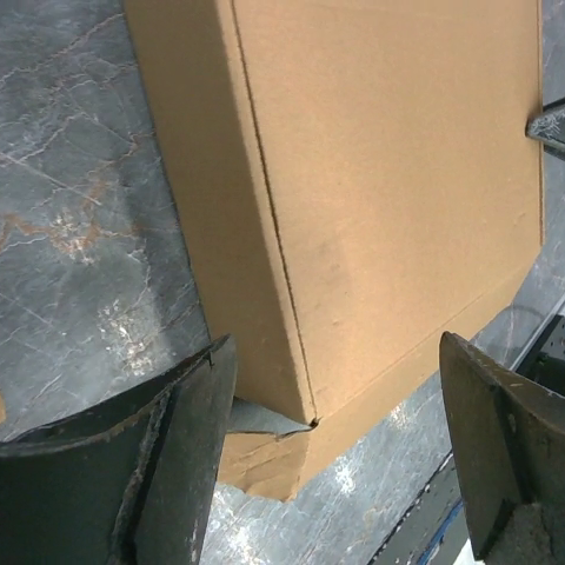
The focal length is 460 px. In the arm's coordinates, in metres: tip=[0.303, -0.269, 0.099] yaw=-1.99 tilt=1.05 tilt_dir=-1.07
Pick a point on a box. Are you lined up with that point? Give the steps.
Box: at (354, 170)
Where the gripper would land if it went straight down: (251, 325)
Offset right in the image ≈ 0.039 m
Offset up in the image ≈ 0.061 m
Image right, in the arm's axes = (cos(yaw), sin(yaw)) = (cos(-1.99), sin(-1.99)) = (-0.407, -0.913)
Image up, in the arm's axes = (-sin(yaw), cos(yaw)) = (0.913, -0.407)
Move = offset right * image right + offset up * image up = 0.039 * (-0.407, -0.913) + 0.061 * (0.913, -0.407) = (0.040, -0.060) m
Goal = tip + move = (0.303, -0.269) + (0.040, -0.060) = (0.343, -0.329) m
Length of the move = sqrt(0.040^2 + (-0.060)^2) = 0.072 m
Lined up (within 0.02 m)? 0.072 >= 0.02, so no
